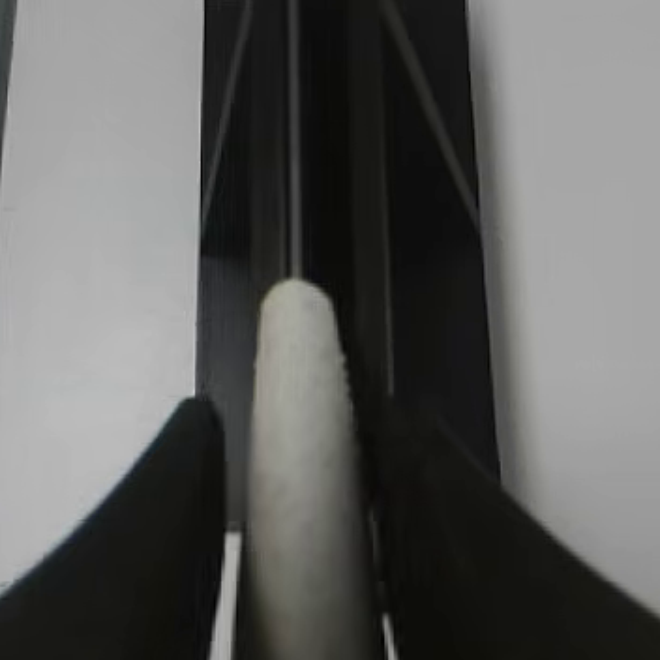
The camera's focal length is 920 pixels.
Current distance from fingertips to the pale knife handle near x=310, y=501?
2.4 cm.
